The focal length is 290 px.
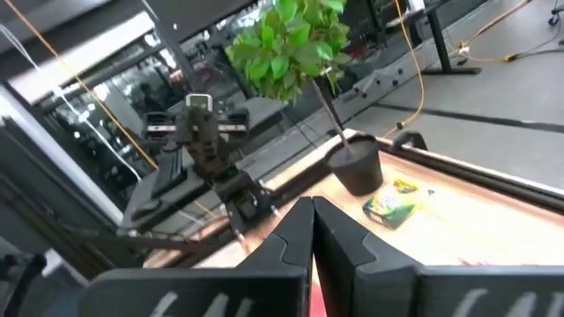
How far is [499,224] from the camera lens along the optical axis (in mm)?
417

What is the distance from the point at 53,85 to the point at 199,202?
3275 millimetres

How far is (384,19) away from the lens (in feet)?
8.439

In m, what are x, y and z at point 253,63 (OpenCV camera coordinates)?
(-0.056, -0.154, 0.464)

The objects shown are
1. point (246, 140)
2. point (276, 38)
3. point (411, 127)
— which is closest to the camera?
point (276, 38)

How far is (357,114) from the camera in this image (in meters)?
3.453

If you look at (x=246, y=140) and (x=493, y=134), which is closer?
(x=246, y=140)

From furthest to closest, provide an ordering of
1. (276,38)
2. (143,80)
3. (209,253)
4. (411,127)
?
(143,80) → (411,127) → (209,253) → (276,38)

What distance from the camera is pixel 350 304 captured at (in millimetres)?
63

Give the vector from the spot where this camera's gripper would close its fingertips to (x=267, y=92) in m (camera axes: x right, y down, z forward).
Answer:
(-0.047, -0.137, 0.409)

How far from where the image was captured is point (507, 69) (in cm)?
259.4

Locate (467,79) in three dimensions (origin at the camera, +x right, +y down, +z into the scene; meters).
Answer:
(1.771, -0.778, 2.804)

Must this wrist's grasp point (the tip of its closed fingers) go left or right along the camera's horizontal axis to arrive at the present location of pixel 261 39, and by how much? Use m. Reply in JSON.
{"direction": "left", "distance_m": 0.054}

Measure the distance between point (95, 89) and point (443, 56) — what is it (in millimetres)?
4023

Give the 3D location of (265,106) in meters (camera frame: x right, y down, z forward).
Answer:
(-0.095, -0.226, 1.236)

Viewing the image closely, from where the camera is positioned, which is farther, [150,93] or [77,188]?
[150,93]

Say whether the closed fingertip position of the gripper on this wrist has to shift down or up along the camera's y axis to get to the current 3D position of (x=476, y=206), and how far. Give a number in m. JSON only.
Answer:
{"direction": "down", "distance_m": 0.060}

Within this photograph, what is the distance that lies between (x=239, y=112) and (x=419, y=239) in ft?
1.299

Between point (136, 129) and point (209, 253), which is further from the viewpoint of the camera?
point (136, 129)

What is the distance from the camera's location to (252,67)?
1.529 ft

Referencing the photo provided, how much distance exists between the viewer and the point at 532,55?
2.569m

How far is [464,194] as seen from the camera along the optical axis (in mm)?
496

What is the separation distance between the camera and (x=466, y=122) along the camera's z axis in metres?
2.207

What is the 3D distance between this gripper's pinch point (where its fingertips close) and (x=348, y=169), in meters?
0.487

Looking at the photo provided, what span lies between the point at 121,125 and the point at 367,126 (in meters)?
2.964

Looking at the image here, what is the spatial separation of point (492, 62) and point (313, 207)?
357.6cm

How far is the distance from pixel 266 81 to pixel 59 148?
3.638 meters
